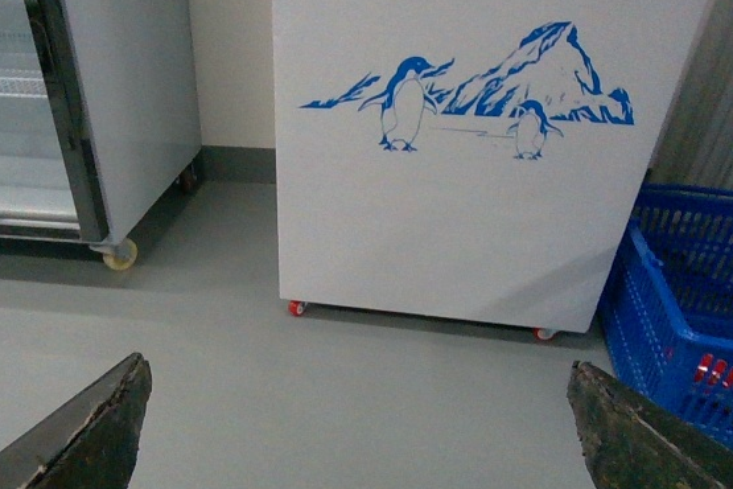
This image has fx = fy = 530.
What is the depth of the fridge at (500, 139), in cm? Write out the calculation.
Real span ≈ 48.7 cm
Edges: (276, 139), (657, 139)
Span in pixels = 657 - 276 = 381 px
Distance = focal length * real span / span in pixels = 530 * 48.7 / 381 = 67.7 cm
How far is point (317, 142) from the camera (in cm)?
73.5
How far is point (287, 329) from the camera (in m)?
0.914
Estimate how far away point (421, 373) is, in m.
0.828
